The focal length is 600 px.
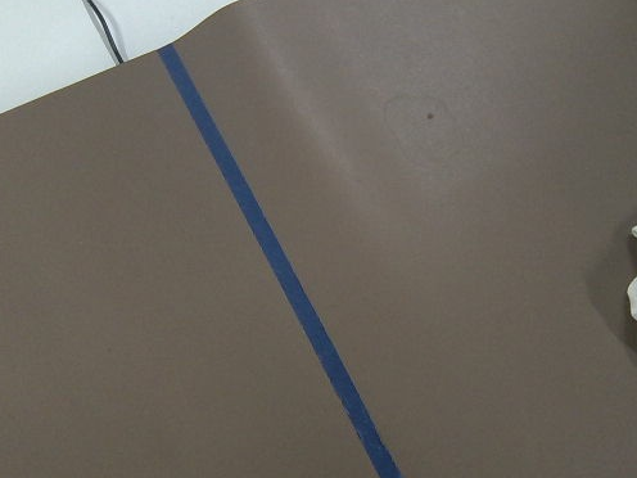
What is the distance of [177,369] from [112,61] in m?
0.29

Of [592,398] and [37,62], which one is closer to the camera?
[592,398]

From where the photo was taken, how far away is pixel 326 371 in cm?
31.5

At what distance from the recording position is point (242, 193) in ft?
1.15

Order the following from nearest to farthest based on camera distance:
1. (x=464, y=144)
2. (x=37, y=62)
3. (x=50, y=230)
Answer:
(x=50, y=230) → (x=464, y=144) → (x=37, y=62)

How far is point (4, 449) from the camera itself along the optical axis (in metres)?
0.30

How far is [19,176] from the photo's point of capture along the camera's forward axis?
0.35 metres

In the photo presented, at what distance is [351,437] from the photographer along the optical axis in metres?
0.30

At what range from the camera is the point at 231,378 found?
0.31 metres

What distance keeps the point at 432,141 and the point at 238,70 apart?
0.419 feet

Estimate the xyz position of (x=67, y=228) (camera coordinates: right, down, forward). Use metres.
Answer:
(-0.141, -0.006, 0.341)

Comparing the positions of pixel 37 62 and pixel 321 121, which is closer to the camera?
pixel 321 121

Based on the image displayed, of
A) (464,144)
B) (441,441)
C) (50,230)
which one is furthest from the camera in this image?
(464,144)

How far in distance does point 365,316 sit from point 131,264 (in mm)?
132

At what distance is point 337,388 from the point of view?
1.025 feet

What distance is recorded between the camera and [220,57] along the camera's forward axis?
38.0 centimetres

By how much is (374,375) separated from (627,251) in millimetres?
165

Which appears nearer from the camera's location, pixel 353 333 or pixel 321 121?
pixel 353 333

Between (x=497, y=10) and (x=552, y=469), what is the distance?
28.7 cm

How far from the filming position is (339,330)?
0.32 meters

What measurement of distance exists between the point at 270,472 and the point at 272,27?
0.878 feet

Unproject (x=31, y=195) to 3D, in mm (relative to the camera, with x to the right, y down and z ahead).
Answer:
(-163, -24, 347)

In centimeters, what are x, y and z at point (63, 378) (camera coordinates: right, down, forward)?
(-13.3, 7.3, 31.3)
